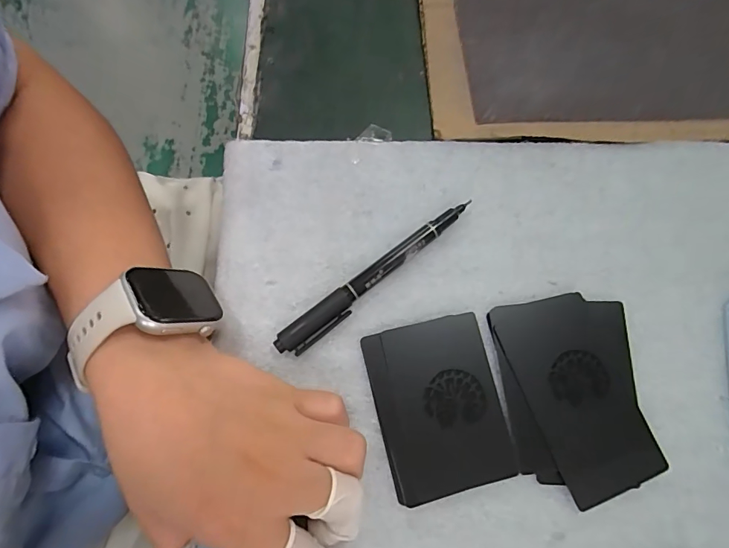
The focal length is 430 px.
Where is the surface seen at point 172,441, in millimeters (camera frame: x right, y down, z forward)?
(-79, 69, 177)

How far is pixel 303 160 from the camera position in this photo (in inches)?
9.99

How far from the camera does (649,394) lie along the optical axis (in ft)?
0.75

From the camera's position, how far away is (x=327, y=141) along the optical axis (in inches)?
10.07

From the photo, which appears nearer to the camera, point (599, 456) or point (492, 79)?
point (599, 456)

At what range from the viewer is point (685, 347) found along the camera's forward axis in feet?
0.78

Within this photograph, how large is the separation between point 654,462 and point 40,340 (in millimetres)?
310

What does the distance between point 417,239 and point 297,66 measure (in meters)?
0.14

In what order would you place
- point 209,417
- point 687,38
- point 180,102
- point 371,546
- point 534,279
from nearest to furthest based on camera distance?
point 209,417, point 371,546, point 534,279, point 687,38, point 180,102

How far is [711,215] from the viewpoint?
25.0 centimetres

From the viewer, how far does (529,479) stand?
21.7 cm

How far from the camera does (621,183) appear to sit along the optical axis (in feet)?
0.84

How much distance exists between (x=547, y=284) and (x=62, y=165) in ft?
0.89

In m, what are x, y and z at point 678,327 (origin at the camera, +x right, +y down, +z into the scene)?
(0.176, 0.030, 0.240)

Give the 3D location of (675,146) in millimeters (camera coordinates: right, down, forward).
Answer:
(188, -77, 259)

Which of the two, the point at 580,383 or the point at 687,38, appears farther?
the point at 687,38

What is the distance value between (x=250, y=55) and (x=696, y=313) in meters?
0.31

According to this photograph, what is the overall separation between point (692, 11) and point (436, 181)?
20.5cm

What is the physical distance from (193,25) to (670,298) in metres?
1.25

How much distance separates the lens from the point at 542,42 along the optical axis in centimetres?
26.4

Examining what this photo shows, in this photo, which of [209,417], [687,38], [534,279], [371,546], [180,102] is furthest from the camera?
[180,102]

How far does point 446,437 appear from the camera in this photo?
22.1 cm

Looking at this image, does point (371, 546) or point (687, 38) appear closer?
point (371, 546)
